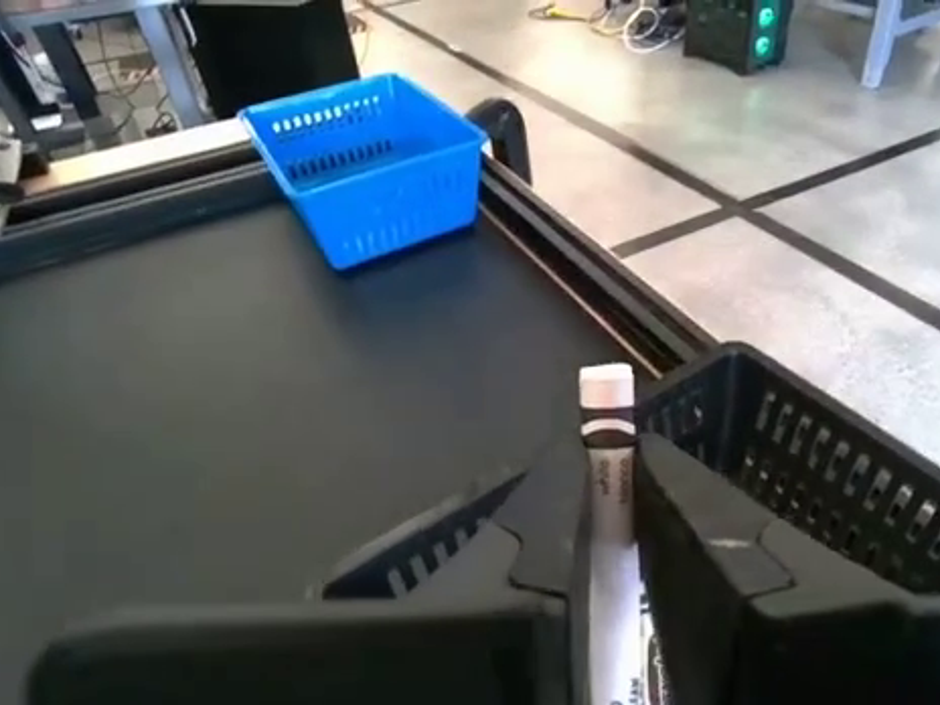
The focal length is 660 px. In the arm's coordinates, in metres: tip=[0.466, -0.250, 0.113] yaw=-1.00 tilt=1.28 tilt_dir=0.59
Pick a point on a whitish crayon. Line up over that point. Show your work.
Whitish crayon: at (608, 438)
Where the gripper would land: (613, 478)
Gap right in the picture: about -0.001 m
Gap up in the picture: about -0.001 m
Picture right, in the arm's axes = (cos(yaw), sin(yaw)) = (cos(-1.00), sin(-1.00)) = (0.540, -0.841)
Picture up, in the arm's axes = (-sin(yaw), cos(yaw)) = (0.841, 0.540)
Move = gap right * picture right + gap up * picture up = -0.001 * (0.540, -0.841) + (-0.001) * (0.841, 0.540) = (-0.001, 0.000) m
Goal = tip + move = (0.466, -0.250) + (-0.001, 0.000) = (0.465, -0.250) m
Distance to move = sqrt((-0.001)^2 + 0.000^2) = 0.001 m
Lined up already (within 0.02 m)? 0.001 < 0.02, so yes
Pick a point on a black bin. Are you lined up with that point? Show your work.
Black bin: at (855, 487)
Where the gripper would land: (613, 478)
Gap right in the picture: about 0.077 m
Gap up in the picture: about 0.060 m
Picture right, in the arm's axes = (cos(yaw), sin(yaw)) = (cos(-1.00), sin(-1.00)) = (0.540, -0.841)
Picture up, in the arm's axes = (-sin(yaw), cos(yaw)) = (0.841, 0.540)
Move = gap right * picture right + gap up * picture up = 0.077 * (0.540, -0.841) + 0.060 * (0.841, 0.540) = (0.092, -0.032) m
Goal = tip + move = (0.466, -0.250) + (0.092, -0.032) = (0.558, -0.282) m
Distance to move = sqrt(0.092^2 + (-0.032)^2) = 0.097 m
Lined up (within 0.02 m)? 0.097 >= 0.02, so no
